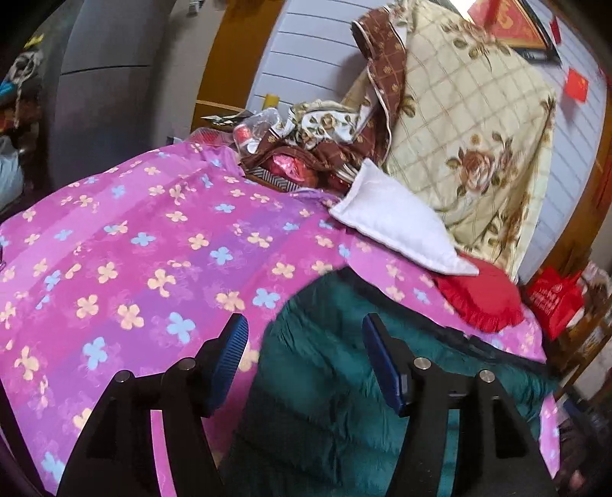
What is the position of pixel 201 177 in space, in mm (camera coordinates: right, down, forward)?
(-263, -200, 526)

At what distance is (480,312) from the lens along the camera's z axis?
44.9 cm

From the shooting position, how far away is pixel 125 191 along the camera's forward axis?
38.5cm

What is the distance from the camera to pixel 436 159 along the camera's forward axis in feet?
2.406

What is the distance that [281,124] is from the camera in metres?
0.721

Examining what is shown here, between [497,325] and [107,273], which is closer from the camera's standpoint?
[107,273]

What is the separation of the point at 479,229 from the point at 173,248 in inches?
39.74

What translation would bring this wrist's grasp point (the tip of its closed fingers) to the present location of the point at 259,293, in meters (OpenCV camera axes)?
(-0.069, 0.019, 0.206)

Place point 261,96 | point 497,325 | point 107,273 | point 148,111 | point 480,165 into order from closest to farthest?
point 107,273, point 497,325, point 480,165, point 261,96, point 148,111

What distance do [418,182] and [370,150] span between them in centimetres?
22.7

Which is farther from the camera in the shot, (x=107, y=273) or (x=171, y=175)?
(x=171, y=175)

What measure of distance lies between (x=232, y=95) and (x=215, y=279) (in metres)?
1.035

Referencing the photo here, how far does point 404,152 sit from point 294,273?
677mm

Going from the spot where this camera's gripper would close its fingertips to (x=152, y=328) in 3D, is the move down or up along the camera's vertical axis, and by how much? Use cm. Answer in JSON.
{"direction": "down", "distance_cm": 5.2}

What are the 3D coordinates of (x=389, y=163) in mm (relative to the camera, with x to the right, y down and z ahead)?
(316, -354, 800)

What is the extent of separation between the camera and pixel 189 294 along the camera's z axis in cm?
29.1

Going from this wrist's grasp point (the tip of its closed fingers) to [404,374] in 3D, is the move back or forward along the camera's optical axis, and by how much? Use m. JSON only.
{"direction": "back", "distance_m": 0.061}

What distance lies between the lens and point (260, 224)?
0.477m

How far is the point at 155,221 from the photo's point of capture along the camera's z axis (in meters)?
0.371

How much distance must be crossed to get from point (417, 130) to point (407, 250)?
0.497 meters

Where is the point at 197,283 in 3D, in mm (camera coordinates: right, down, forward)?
(-155, 38, 311)

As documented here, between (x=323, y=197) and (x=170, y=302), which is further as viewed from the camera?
(x=323, y=197)

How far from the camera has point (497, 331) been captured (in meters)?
0.445

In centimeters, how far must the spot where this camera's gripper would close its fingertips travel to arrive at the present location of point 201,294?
22.3

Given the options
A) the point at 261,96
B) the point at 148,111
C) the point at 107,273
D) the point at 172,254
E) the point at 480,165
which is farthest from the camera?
the point at 148,111

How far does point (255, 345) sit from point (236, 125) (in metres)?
0.794

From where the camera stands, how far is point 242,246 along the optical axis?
40.6cm
